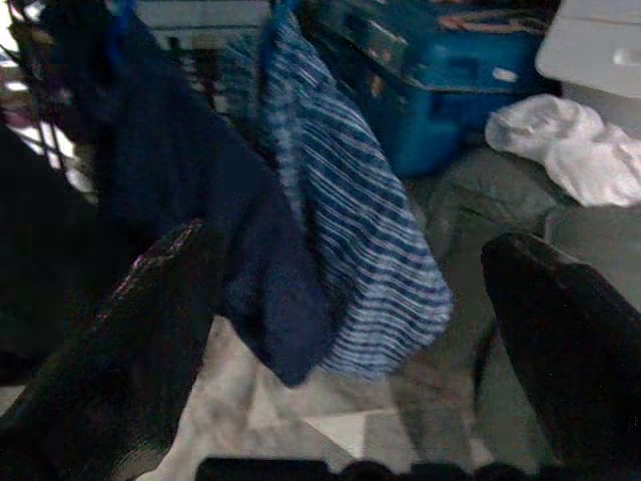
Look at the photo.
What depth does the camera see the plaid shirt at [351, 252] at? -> 38.2cm.
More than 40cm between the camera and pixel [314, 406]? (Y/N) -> Y.
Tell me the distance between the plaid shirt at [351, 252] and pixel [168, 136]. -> 18.8cm.
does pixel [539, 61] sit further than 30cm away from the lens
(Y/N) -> Y.
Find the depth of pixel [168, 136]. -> 33.3cm.
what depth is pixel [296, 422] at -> 79.5cm.
